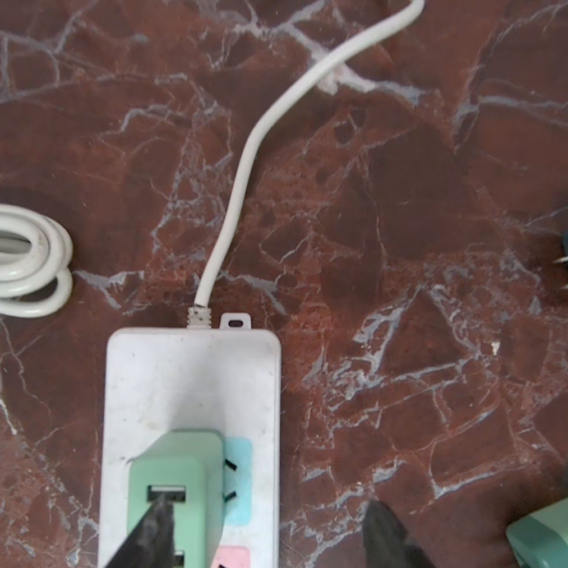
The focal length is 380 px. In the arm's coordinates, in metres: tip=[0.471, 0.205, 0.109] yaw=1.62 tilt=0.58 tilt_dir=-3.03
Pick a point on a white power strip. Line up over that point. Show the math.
White power strip: at (194, 371)
Spot straight below the gripper: (265, 444)
Gap right in the image ~ -0.032 m
Gap up in the image ~ 0.030 m
Image right, in the arm's axes = (cos(yaw), sin(yaw)) = (cos(1.62), sin(1.62)) = (-0.049, 0.999)
Image up, in the arm's axes = (-sin(yaw), cos(yaw)) = (-0.999, -0.049)
Move = gap right * image right + gap up * image up = -0.032 * (-0.049, 0.999) + 0.030 * (-0.999, -0.049) = (-0.028, -0.033) m
Target = tip + move = (0.471, 0.205) + (-0.028, -0.033) = (0.443, 0.172) m
Distance to move = sqrt((-0.028)**2 + (-0.033)**2) = 0.043 m
Lined up already (within 0.02 m)? 0.043 >= 0.02, so no
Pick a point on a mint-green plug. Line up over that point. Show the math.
Mint-green plug: at (172, 488)
Spot straight below the gripper: (265, 444)
Gap right in the image ~ -0.029 m
Gap up in the image ~ -0.002 m
Image right, in the arm's axes = (cos(yaw), sin(yaw)) = (cos(1.62), sin(1.62)) = (-0.049, 0.999)
Image up, in the arm's axes = (-sin(yaw), cos(yaw)) = (-0.999, -0.049)
Move = gap right * image right + gap up * image up = -0.029 * (-0.049, 0.999) + (-0.002) * (-0.999, -0.049) = (0.003, -0.029) m
Target = tip + move = (0.471, 0.205) + (0.003, -0.029) = (0.474, 0.176) m
Distance to move = sqrt(0.003**2 + (-0.029)**2) = 0.029 m
Lined up already (within 0.02 m)? 0.029 >= 0.02, so no
